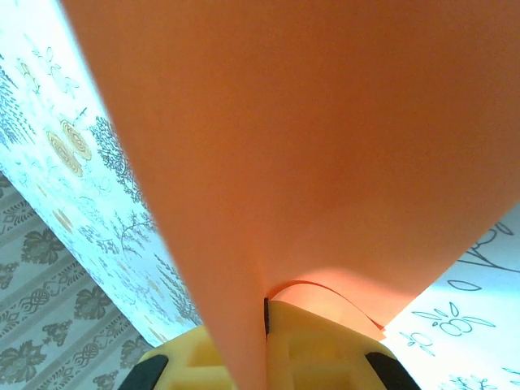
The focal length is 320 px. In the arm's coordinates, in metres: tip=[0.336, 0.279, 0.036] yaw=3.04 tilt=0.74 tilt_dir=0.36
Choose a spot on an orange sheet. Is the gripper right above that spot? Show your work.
Orange sheet: at (329, 144)
Spot straight below the gripper: (285, 292)
Gap right in the picture ≈ 0.000 m
Gap up in the picture ≈ 0.048 m
Picture right, in the arm's axes = (cos(yaw), sin(yaw)) = (cos(3.04), sin(3.04)) = (-0.995, 0.101)
Picture up, in the arm's axes = (-sin(yaw), cos(yaw)) = (-0.101, -0.995)
Move = gap right * picture right + gap up * picture up = 0.000 * (-0.995, 0.101) + 0.048 * (-0.101, -0.995) = (-0.005, -0.048) m
Goal = tip + move = (0.336, 0.279) + (-0.005, -0.048) = (0.331, 0.231) m
Distance to move = sqrt((-0.005)^2 + (-0.048)^2) = 0.048 m
Lined up (within 0.02 m)? 0.048 >= 0.02, so no
